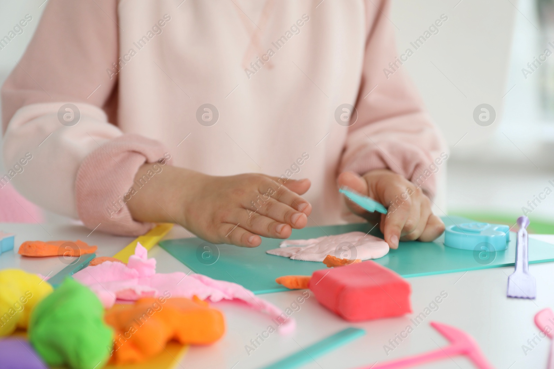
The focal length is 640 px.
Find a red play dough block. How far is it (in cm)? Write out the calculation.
Position in the image: (362, 291)
Endpoints: (309, 285), (409, 297)
Apparent span = √((409 - 309)² + (297 - 285)²) = 101 px
Real span ≈ 6.1 cm
Depth = focal length · real span / apparent span = 640 · 6.1 / 101 = 38.7 cm
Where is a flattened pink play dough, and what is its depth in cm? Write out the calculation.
Position in the image: (163, 283)
Endpoints: (74, 273), (294, 321)
Apparent span = √((294 - 74)² + (321 - 273)²) = 225 px
Real span ≈ 14.5 cm
Depth = focal length · real span / apparent span = 640 · 14.5 / 225 = 41.2 cm
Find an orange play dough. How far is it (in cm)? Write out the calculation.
Position in the image: (160, 326)
Endpoints: (114, 334), (223, 316)
Apparent span = √((223 - 114)² + (334 - 316)²) = 110 px
Real span ≈ 5.9 cm
Depth = focal length · real span / apparent span = 640 · 5.9 / 110 = 34.3 cm
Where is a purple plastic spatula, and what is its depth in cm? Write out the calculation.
Position in the image: (522, 269)
Endpoints: (522, 216), (522, 298)
Apparent span = 298 - 216 = 82 px
Real span ≈ 5.6 cm
Depth = focal length · real span / apparent span = 640 · 5.6 / 82 = 43.7 cm
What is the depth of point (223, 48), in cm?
75.1
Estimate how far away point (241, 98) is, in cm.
76.9
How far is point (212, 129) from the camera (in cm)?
76.8
